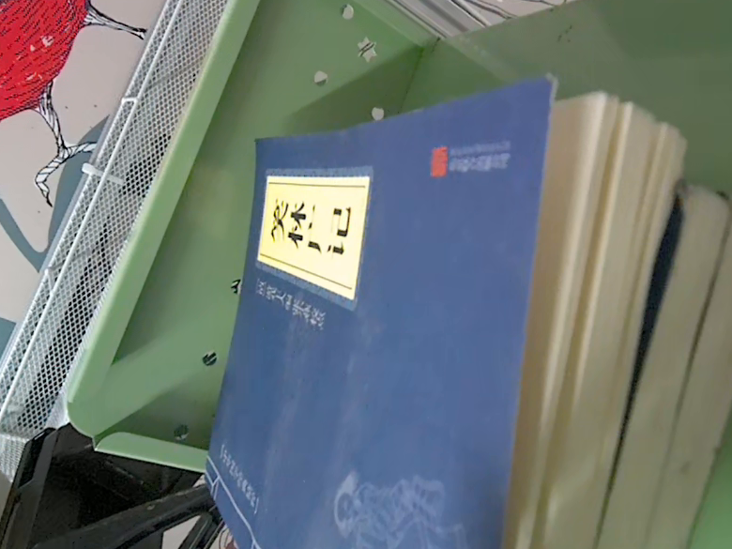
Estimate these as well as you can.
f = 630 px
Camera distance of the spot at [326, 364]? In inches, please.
Maybe 6.8 in.
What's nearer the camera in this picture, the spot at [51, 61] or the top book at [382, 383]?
The closer one is the top book at [382, 383].
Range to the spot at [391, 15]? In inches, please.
It's 10.8 in away.
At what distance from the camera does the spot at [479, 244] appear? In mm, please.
111 mm from the camera.
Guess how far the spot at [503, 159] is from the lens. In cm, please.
Around 10.6 cm.
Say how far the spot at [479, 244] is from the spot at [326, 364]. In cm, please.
Approximately 7.4 cm.
